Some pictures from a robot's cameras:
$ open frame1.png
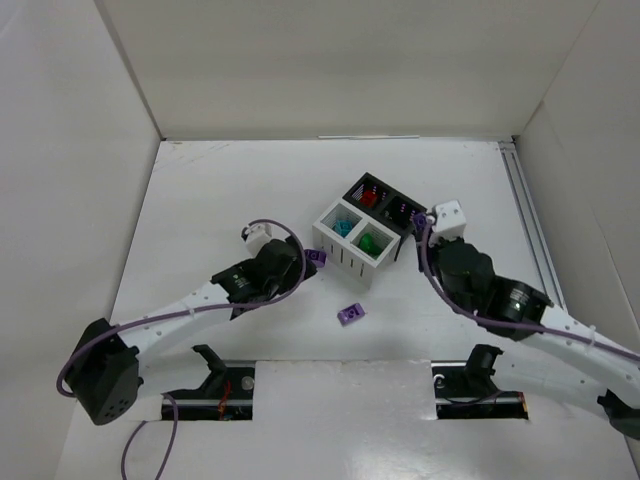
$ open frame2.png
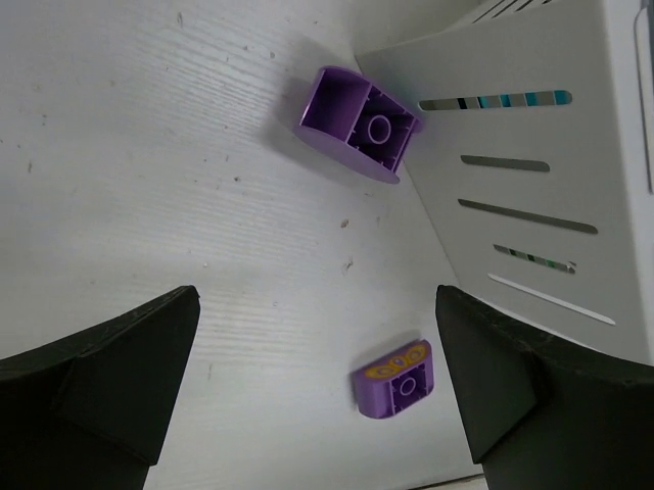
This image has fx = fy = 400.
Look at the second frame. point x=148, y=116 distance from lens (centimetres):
18
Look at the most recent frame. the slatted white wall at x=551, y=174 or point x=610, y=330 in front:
slatted white wall at x=551, y=174
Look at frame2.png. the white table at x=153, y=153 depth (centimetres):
18
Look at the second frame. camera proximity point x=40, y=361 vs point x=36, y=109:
point x=40, y=361
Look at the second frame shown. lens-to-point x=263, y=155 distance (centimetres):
21
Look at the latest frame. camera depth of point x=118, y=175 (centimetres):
18
